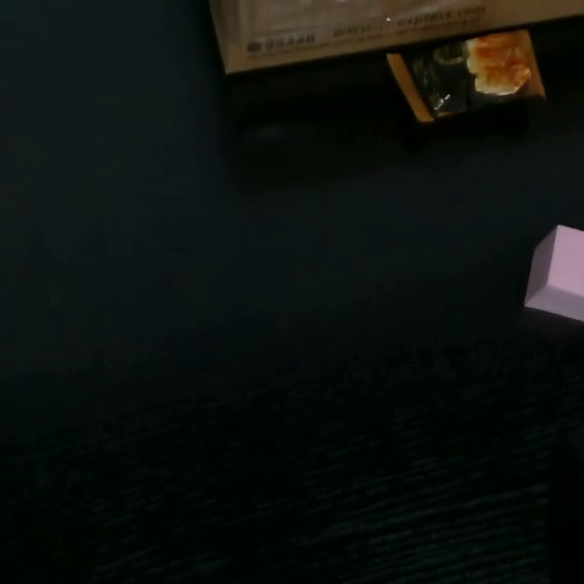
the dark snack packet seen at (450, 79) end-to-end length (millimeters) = 84
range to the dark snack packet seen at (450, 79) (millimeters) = 439
